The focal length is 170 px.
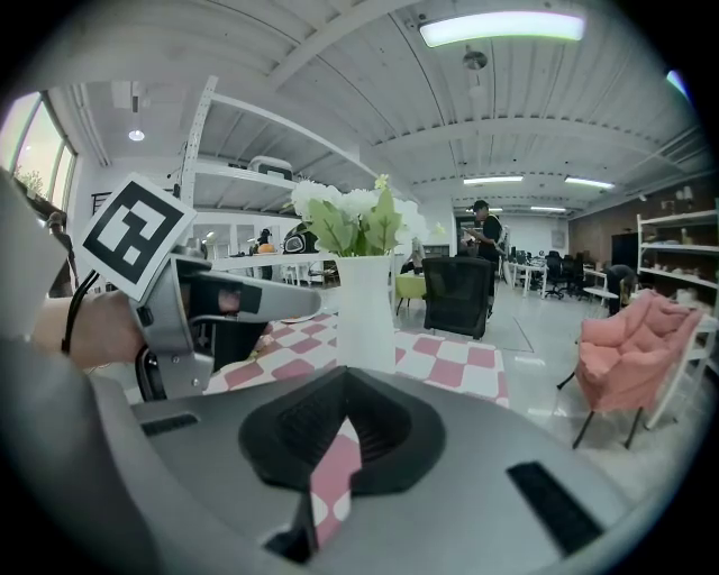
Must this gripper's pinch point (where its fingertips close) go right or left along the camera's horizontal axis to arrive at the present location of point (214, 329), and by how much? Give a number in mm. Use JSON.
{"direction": "left", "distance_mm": 116}

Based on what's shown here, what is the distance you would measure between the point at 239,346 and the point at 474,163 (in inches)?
172.56

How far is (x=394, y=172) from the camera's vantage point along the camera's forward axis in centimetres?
321.2

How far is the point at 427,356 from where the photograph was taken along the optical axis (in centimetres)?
36.8

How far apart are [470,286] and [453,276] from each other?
140mm

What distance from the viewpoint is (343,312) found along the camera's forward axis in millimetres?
230

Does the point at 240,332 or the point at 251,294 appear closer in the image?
the point at 251,294

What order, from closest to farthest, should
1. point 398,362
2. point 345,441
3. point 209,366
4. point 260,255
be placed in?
1. point 209,366
2. point 345,441
3. point 398,362
4. point 260,255

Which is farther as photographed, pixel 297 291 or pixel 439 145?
pixel 439 145

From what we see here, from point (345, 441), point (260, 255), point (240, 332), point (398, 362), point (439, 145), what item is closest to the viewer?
point (240, 332)

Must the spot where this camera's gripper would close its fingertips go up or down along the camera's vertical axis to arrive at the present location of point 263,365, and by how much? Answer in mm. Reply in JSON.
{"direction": "down", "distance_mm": 140}

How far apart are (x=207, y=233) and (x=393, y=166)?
5858mm

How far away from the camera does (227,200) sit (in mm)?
924

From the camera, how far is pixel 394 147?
229.3cm

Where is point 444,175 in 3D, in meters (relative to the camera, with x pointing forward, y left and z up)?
(3.306, -2.217, 2.617)

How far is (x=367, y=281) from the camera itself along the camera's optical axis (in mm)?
207

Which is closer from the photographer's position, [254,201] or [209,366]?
[209,366]

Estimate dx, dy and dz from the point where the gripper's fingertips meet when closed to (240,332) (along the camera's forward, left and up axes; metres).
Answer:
(0.040, 0.100, 0.007)

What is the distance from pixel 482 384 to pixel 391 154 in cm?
348.9

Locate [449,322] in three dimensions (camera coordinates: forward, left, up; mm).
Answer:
(1212, -783, -293)

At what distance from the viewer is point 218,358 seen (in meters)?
0.134

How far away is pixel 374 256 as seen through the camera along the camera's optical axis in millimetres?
201

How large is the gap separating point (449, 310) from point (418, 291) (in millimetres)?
1255

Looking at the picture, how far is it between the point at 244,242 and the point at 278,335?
6423mm

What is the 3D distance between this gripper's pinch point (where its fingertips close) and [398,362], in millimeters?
306

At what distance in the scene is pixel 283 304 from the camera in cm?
14.1

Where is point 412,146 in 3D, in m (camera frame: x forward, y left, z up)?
(2.150, -0.983, 2.211)
